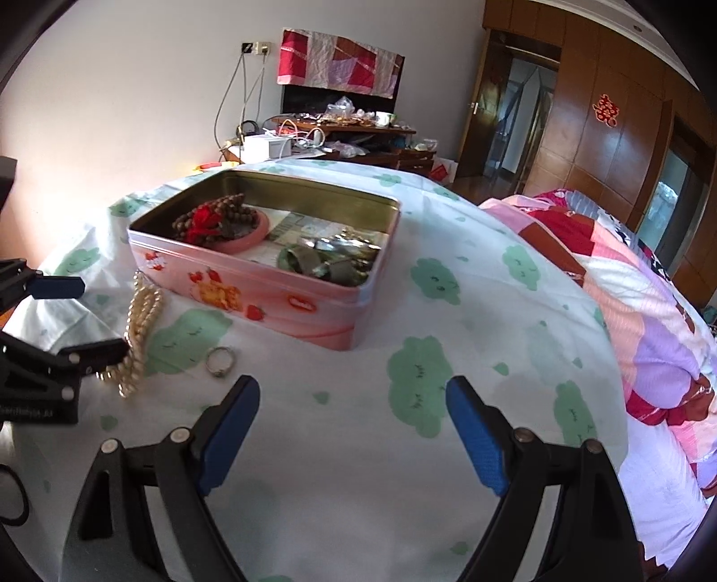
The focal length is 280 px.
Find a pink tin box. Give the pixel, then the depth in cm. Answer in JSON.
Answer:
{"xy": [287, 300], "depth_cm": 14.6}

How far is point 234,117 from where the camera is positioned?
1135 millimetres

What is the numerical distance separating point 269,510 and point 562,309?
0.924ft

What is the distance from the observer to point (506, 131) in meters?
3.110

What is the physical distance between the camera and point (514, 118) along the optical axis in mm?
3034

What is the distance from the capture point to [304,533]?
8.1cm

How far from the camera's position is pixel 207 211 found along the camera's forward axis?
18.1 cm

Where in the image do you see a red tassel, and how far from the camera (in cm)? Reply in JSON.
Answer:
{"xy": [211, 222], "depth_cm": 19.0}

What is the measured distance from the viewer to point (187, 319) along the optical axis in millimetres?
158

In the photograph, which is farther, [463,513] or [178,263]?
[178,263]

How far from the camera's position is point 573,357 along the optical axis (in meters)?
0.166

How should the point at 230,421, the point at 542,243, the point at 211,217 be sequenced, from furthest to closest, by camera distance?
the point at 542,243, the point at 211,217, the point at 230,421

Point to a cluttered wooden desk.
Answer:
(350,134)

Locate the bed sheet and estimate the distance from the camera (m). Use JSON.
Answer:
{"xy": [403, 448], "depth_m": 0.118}

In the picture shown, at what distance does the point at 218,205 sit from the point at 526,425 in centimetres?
28.0

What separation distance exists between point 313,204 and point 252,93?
1428mm

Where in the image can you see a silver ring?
(221, 361)

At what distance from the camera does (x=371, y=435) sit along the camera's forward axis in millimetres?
122

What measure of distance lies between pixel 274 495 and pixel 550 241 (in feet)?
1.942

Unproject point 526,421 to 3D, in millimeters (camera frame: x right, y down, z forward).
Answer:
(105, 69, 128)

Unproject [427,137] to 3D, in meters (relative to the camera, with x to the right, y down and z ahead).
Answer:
(0.725, -1.564, 2.149)

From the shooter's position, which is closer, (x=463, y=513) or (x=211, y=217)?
(x=463, y=513)
